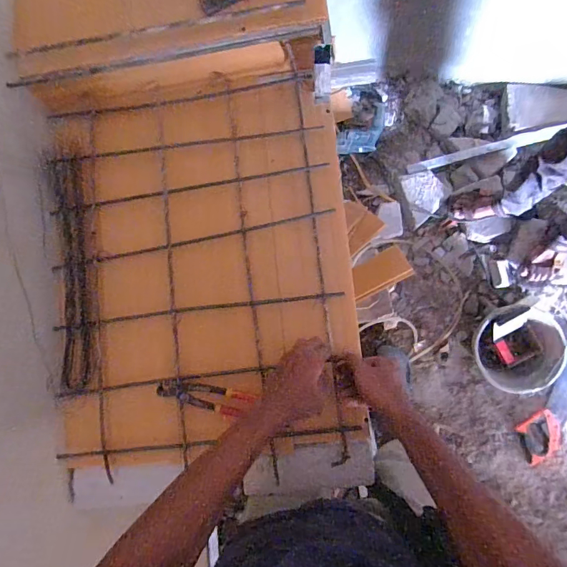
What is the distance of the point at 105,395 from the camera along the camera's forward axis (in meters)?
0.70

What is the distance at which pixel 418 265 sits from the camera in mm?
1430

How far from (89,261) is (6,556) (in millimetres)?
467

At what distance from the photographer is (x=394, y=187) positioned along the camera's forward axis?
145.0cm

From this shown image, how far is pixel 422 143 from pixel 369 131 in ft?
0.66

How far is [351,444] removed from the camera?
0.66m

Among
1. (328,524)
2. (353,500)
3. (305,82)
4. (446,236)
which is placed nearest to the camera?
(328,524)

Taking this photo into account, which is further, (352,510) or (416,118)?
(416,118)

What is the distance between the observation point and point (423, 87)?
154.2 centimetres

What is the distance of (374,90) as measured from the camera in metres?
1.54

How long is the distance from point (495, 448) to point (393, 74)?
1.37 m

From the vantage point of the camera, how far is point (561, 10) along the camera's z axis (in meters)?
1.23

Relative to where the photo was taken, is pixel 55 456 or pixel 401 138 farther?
pixel 401 138

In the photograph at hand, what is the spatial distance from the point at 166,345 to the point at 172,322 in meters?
0.04

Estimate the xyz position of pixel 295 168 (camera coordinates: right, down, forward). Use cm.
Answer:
(2.1, -20.6, 73.0)

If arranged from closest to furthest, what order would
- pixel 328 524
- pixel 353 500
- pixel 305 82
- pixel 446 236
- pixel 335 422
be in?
pixel 328 524, pixel 353 500, pixel 335 422, pixel 305 82, pixel 446 236

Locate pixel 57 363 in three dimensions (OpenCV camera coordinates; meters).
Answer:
(-0.403, 0.143, 0.728)

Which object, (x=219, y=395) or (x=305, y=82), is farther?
(x=305, y=82)

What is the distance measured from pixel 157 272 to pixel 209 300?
0.347 ft

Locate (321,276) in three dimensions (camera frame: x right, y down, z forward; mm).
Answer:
(64, -11, 685)

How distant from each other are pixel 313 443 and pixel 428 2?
148.4 cm

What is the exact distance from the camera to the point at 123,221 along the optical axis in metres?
0.73

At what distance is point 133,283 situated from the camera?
28.61 inches
